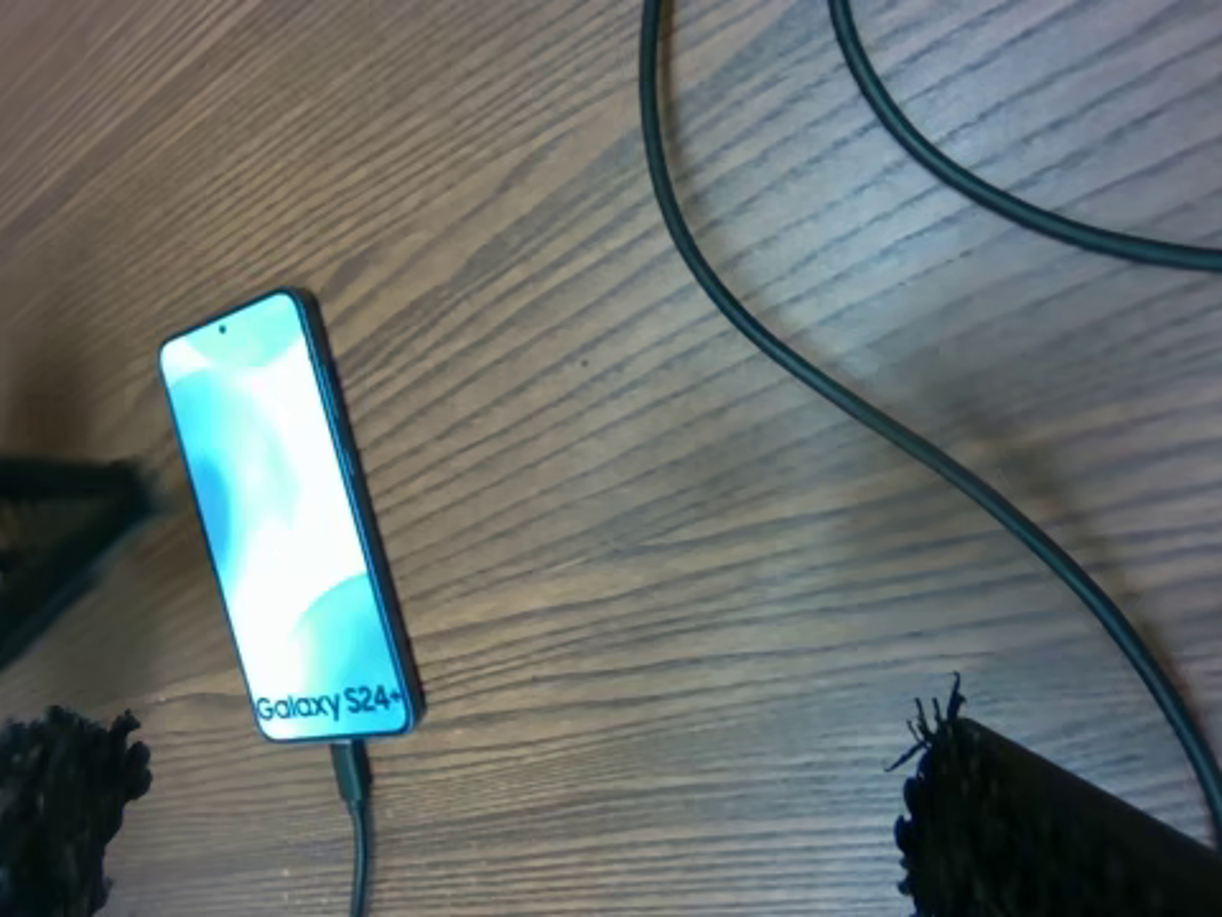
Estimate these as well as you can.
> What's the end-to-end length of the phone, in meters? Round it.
0.16 m.
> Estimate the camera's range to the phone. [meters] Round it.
0.29 m.
